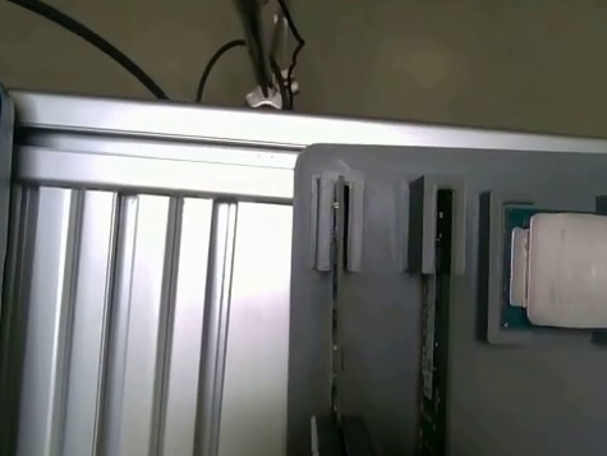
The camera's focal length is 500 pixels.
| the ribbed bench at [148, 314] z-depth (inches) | 7.9 |
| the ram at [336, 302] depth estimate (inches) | 7.4 |
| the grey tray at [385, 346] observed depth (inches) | 7.6 |
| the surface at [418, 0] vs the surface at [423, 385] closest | surface at [423, 385] |
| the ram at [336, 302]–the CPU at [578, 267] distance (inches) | 3.5 |
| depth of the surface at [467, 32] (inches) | 43.4 |
